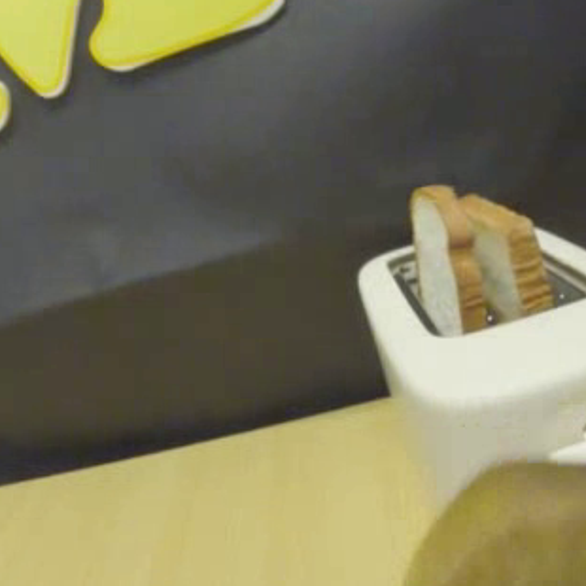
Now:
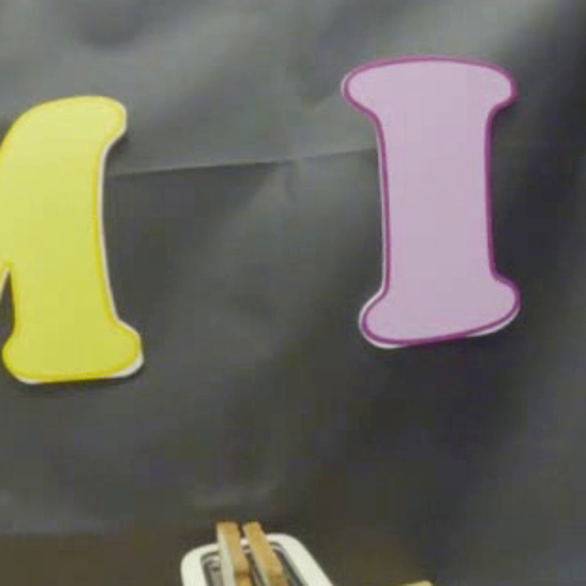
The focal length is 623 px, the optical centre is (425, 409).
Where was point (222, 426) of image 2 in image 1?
[413, 75]
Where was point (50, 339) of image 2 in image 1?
[152, 4]
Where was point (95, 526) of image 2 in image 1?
[239, 248]
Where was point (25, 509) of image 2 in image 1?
[139, 242]
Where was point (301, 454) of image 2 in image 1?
[530, 111]
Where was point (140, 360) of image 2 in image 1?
out of view
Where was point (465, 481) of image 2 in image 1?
out of view
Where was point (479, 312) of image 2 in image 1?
out of view
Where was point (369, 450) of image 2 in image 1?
out of view
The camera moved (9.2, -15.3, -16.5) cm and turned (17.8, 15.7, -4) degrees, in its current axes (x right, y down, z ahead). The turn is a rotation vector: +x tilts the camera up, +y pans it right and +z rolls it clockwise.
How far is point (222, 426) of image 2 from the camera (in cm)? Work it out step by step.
In image 1: (413, 75)
Lens distortion: too large to triangulate
Depth by eye ~ 57.4 cm
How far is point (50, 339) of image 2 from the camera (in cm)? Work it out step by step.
In image 1: (152, 4)
Lens distortion: too large to triangulate
Depth by eye ~ 50.7 cm
